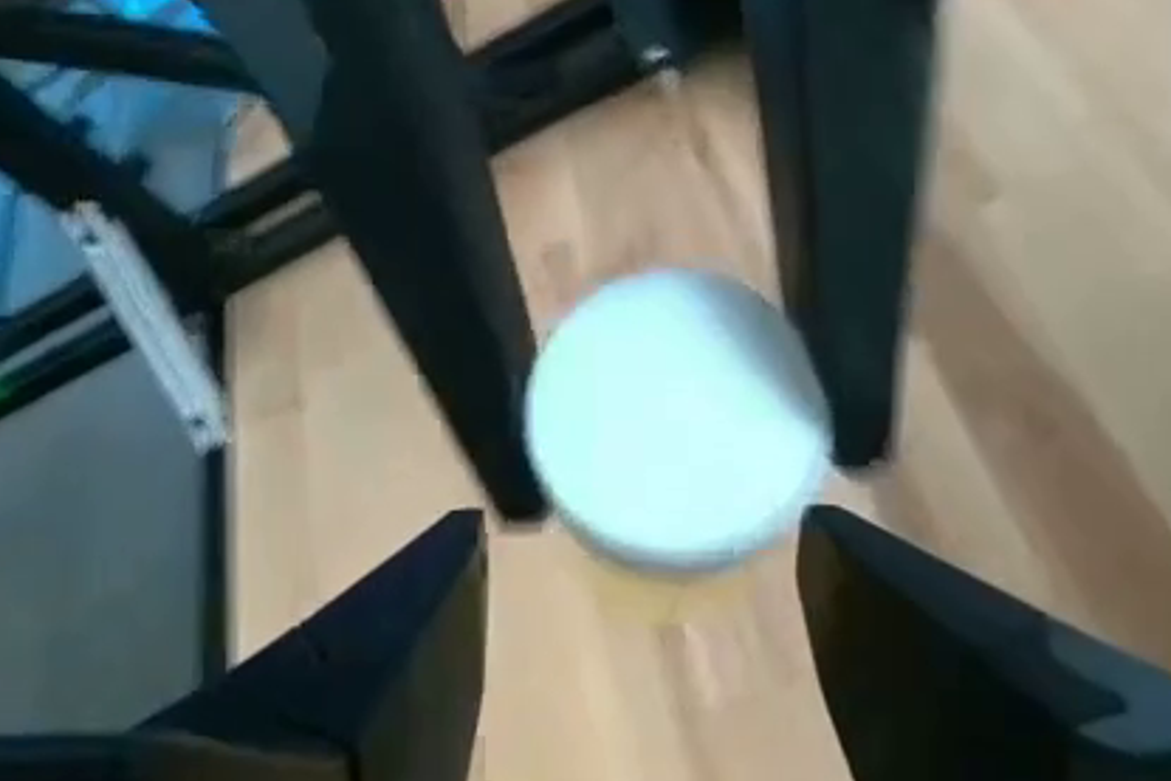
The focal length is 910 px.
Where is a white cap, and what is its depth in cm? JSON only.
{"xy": [675, 396], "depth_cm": 8.6}
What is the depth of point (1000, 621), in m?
0.075
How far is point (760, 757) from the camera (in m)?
0.329
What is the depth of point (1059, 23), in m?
0.412
